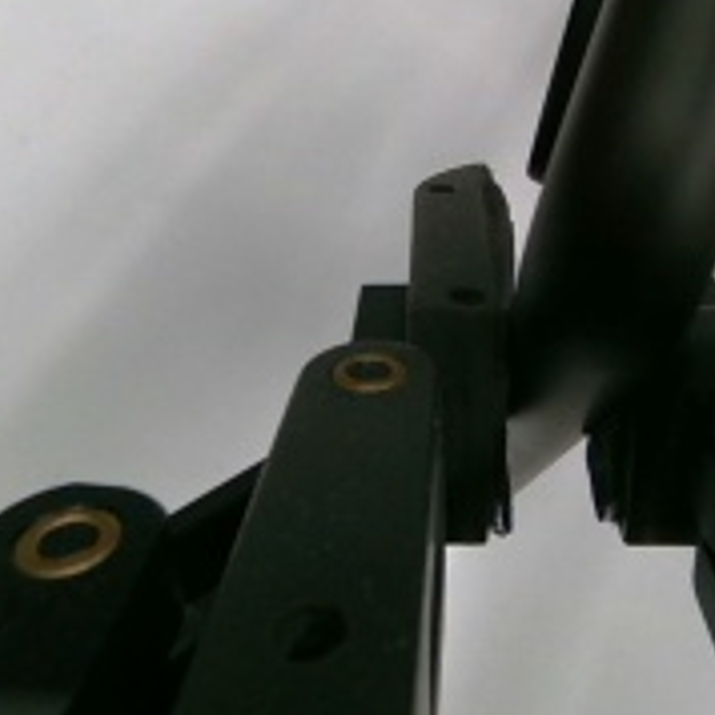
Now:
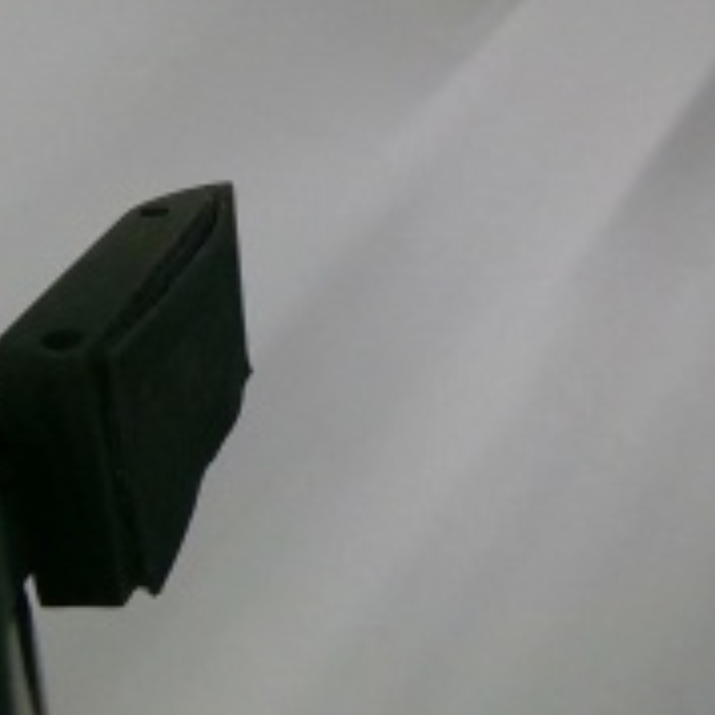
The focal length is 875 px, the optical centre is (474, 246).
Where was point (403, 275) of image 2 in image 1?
[271, 332]
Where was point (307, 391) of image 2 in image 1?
[186, 458]
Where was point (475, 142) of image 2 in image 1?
[330, 194]
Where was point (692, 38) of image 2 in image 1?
[529, 72]
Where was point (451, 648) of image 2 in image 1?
hidden
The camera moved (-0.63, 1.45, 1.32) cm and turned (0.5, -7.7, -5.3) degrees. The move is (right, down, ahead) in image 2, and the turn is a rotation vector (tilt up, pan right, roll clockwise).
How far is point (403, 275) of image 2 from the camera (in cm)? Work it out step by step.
In image 1: (271, 332)
Lens distortion: small
Without the rotation = (271, 332) rotated by (-0.5, 7.7, 5.3) degrees = (384, 324)
Disparity in y = 324 - 275 = 49 px
Pixels from centre = 324 - 246 = 78 px
Depth = (focal length * move down - pixels from centre * move ahead) / disparity = (875 * 1.45 - 78 * 1.32) / 49 = (1268.75 - 102.96) / 49 = 1165.79 / 49 = 23.8 cm
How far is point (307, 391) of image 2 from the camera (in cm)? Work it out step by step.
In image 1: (186, 458)
Lens distortion: small
Without the rotation = (186, 458) rotated by (-0.5, 7.7, 5.3) degrees = (293, 437)
Disparity in y = 437 - 391 = 46 px
Pixels from centre = 437 - 246 = 191 px
Depth = (focal length * move down - pixels from centre * move ahead) / disparity = (875 * 1.45 - 191 * 1.32) / 46 = (1268.75 - 252.12) / 46 = 1016.63 / 46 = 22.1 cm
